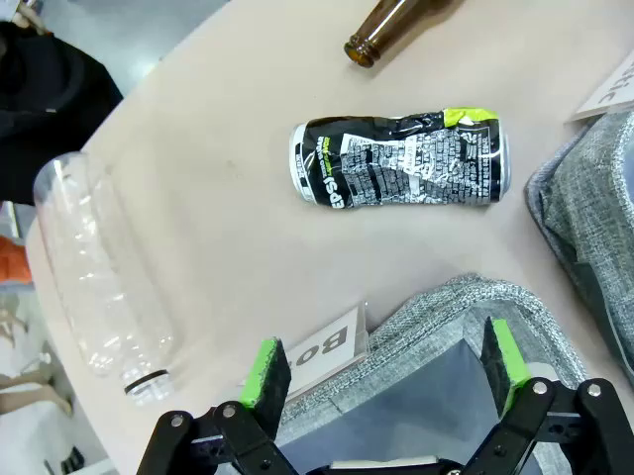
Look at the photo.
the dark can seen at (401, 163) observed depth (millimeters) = 202
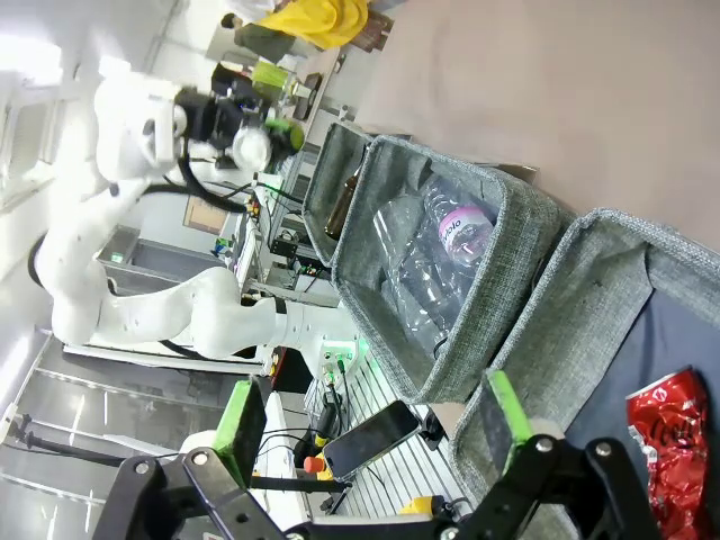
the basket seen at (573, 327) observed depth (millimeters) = 288
